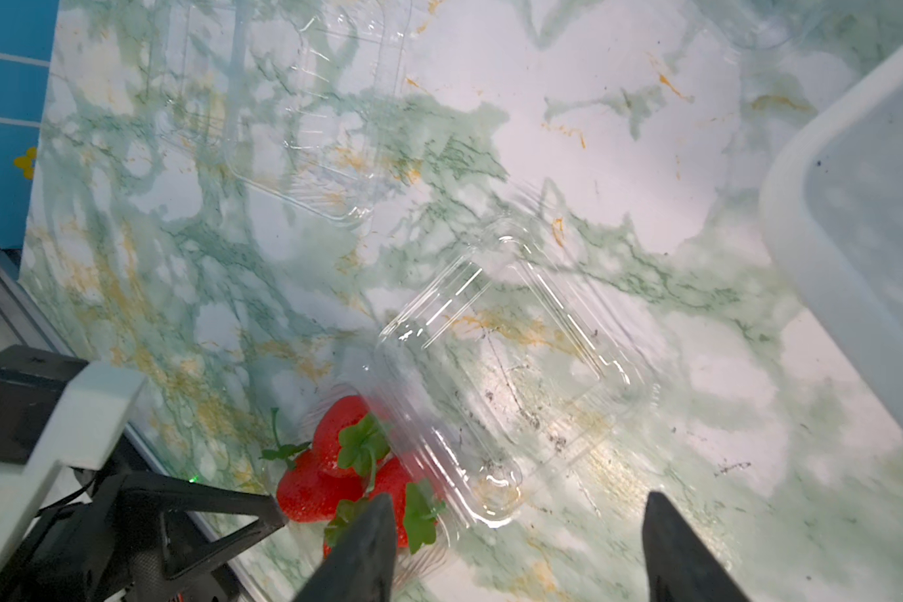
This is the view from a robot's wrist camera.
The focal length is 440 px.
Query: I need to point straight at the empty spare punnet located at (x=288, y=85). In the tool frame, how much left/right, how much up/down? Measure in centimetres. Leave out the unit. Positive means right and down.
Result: -12.7, -6.3
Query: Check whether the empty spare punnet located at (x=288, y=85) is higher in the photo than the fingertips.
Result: yes
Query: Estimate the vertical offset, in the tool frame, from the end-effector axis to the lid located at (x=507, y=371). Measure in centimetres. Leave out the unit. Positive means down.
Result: 4.9
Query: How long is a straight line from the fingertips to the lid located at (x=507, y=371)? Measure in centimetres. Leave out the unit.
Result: 11.7
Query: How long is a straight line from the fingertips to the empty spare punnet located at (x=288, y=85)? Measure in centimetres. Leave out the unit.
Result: 25.0
